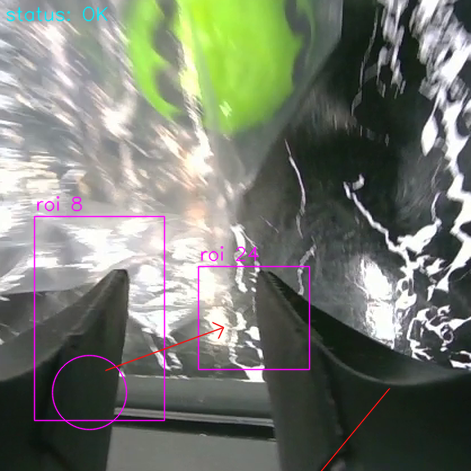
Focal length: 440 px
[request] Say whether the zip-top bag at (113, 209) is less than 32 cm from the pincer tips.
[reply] yes
